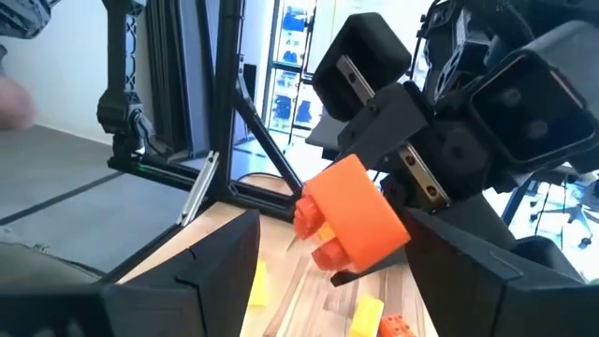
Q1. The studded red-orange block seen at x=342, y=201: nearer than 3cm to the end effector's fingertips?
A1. Yes.

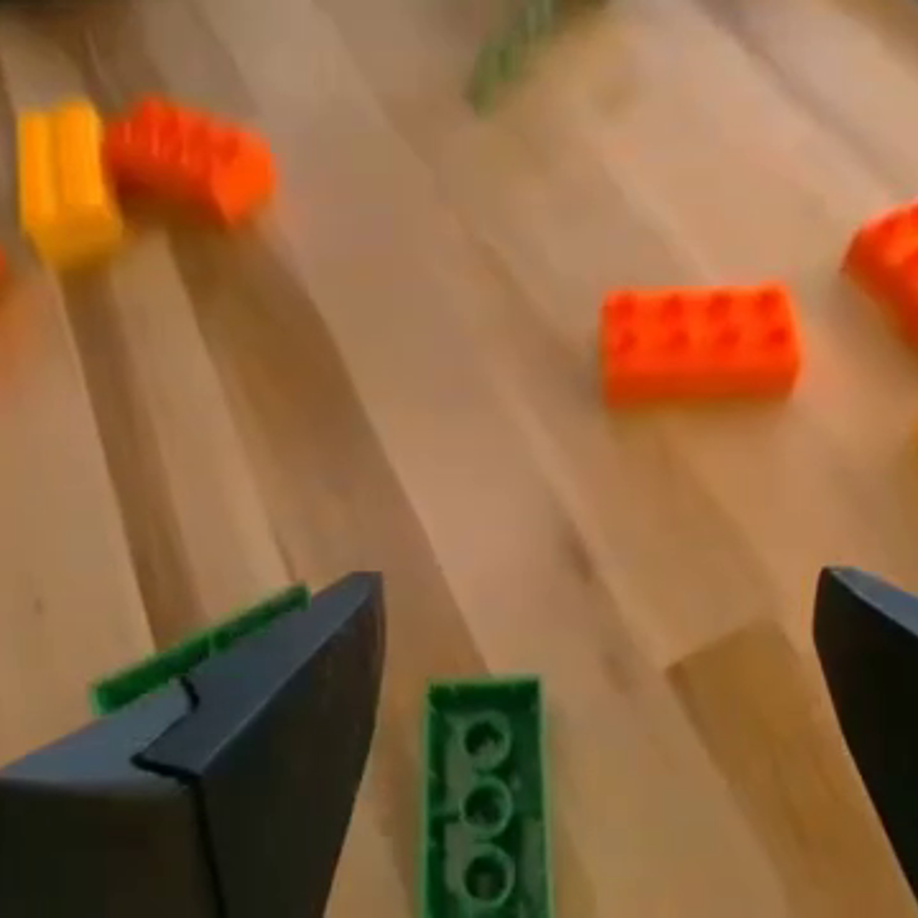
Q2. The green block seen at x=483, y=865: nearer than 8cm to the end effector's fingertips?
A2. No.

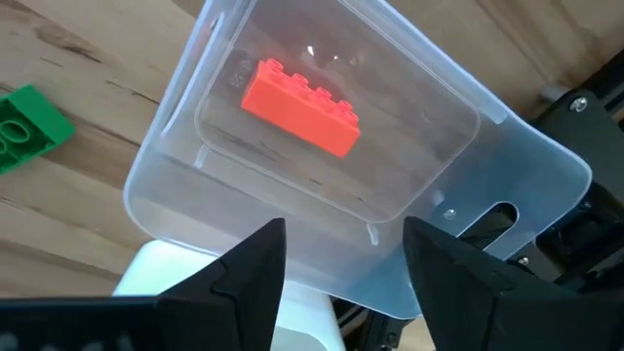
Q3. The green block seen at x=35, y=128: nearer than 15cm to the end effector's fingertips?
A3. No.

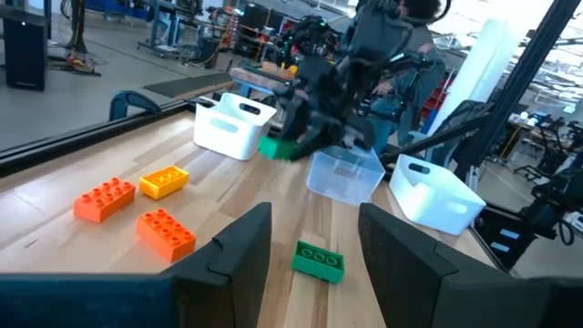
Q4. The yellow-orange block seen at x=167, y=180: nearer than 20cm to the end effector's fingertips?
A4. No.

